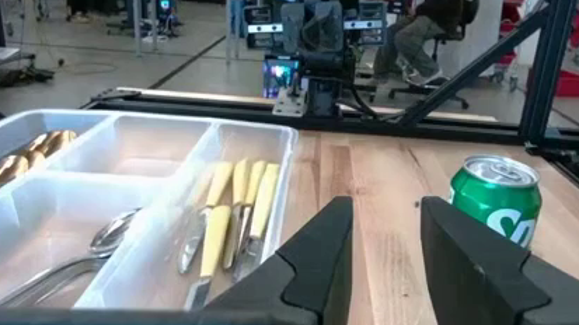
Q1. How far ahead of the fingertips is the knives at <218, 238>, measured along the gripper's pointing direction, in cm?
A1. 24.1 cm

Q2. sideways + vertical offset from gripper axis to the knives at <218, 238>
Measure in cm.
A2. Left 12.3 cm, then down 16.1 cm

